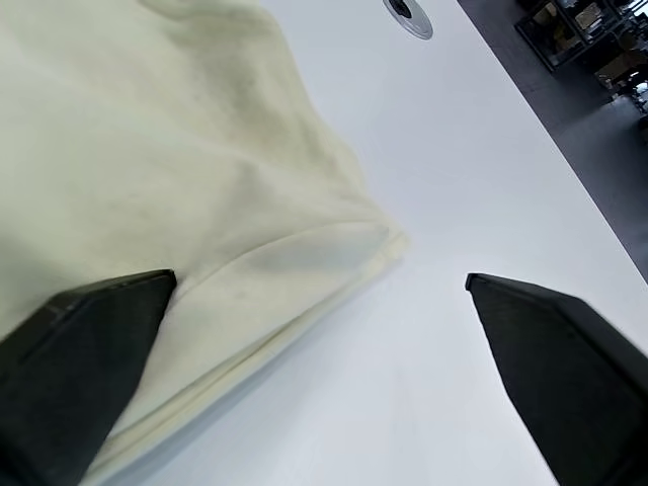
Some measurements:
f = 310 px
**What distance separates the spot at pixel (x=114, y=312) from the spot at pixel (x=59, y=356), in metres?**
0.015 m

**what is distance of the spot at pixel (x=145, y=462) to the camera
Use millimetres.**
77 mm

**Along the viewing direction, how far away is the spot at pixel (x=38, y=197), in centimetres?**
7.9 cm

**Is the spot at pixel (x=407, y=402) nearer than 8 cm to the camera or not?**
no

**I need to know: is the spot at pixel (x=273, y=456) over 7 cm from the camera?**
yes

